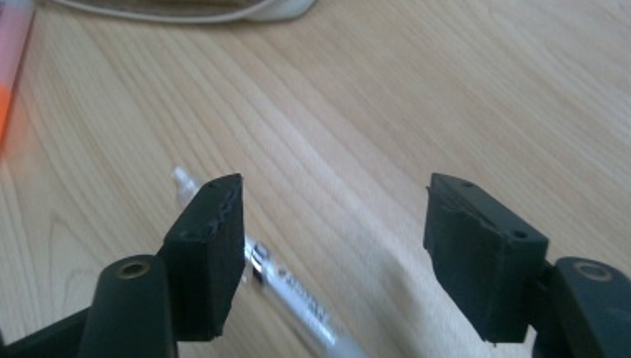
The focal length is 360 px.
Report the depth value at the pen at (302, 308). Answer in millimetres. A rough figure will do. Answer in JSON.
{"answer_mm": 122}
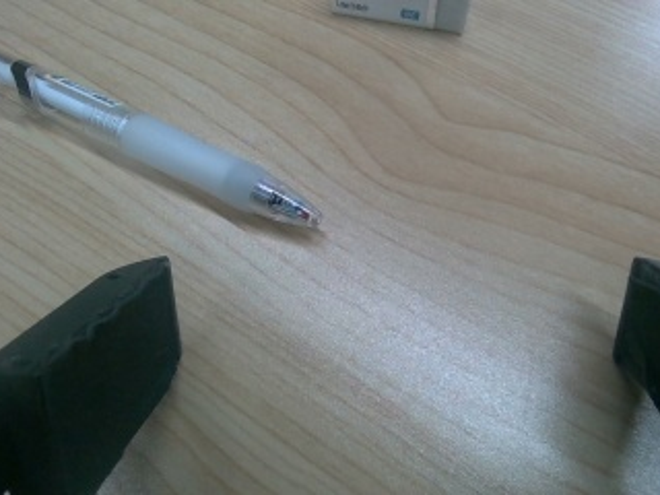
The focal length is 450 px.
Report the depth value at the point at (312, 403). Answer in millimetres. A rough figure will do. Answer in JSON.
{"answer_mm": 92}
